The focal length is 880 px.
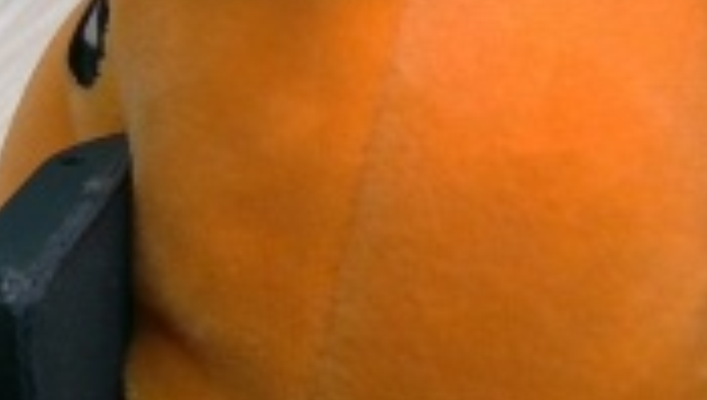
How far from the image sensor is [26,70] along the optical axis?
0.257m

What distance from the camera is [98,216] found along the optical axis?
75 mm

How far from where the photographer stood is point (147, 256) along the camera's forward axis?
7.9cm

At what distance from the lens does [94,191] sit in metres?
0.077

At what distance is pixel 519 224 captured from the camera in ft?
0.224

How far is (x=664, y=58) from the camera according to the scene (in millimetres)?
74

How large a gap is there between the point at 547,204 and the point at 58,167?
1.76 inches

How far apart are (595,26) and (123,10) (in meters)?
0.043

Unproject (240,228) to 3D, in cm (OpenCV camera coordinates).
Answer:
(-0.9, 0.2, 7.2)

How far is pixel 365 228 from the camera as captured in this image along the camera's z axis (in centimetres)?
6.9

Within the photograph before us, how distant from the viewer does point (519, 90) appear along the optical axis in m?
0.068

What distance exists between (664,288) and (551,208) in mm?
12

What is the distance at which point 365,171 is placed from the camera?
6.8 centimetres

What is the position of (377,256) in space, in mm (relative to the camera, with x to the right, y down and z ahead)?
(2, 4, 69)

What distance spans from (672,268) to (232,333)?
36 mm

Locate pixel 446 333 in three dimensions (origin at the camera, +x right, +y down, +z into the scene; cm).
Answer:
(0.7, 1.0, 6.9)

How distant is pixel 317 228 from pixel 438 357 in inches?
0.54

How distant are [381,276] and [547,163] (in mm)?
16
